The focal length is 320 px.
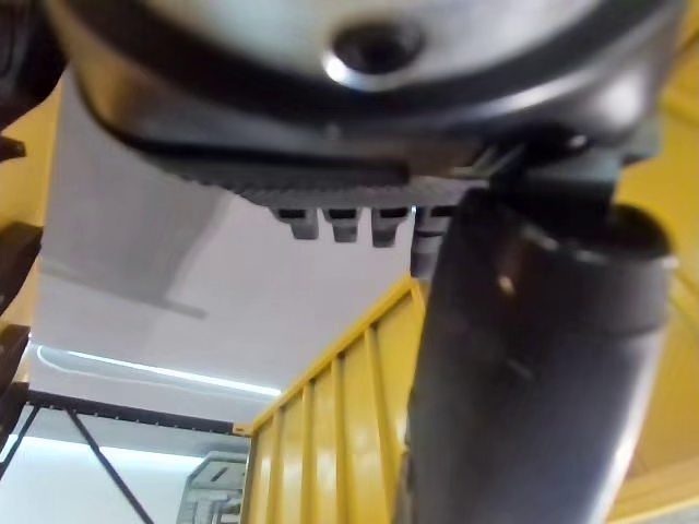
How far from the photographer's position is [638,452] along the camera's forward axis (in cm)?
16.4

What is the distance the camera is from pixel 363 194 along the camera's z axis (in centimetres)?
7.7

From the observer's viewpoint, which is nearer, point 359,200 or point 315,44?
point 315,44

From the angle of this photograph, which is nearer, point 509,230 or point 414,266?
point 509,230

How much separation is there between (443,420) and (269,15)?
0.072 metres

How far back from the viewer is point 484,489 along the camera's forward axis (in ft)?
0.195

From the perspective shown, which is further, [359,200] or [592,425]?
[359,200]

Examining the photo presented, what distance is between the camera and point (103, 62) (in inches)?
1.68

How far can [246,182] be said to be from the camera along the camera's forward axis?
2.49 inches

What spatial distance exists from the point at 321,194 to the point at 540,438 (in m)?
0.063

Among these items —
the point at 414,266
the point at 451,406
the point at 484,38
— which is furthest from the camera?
the point at 414,266

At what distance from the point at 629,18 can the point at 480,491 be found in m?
0.076

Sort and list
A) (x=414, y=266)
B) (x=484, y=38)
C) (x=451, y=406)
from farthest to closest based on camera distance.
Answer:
(x=414, y=266), (x=451, y=406), (x=484, y=38)

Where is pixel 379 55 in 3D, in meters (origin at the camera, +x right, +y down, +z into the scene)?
(0.002, -0.031, 0.045)

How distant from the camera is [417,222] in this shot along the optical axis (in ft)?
0.327

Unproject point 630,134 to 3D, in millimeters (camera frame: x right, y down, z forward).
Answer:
(44, -24, 53)

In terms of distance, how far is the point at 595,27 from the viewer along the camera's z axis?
41 millimetres

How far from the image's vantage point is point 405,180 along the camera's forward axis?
6.0 centimetres

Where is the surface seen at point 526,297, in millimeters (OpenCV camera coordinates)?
(25, 3, 50)

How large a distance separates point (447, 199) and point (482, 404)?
0.043 metres

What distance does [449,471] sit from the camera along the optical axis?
64 mm

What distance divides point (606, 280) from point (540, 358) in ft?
0.050
